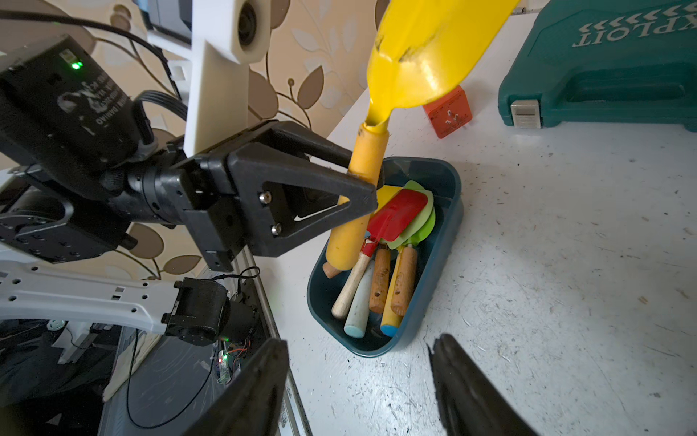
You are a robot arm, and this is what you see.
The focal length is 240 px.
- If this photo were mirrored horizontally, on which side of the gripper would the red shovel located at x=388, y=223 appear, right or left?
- left
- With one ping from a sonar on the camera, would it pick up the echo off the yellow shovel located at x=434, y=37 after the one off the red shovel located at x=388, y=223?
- no
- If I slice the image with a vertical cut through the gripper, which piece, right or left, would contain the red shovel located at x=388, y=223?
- right
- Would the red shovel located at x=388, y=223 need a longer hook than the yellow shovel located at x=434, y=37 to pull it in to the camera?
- yes
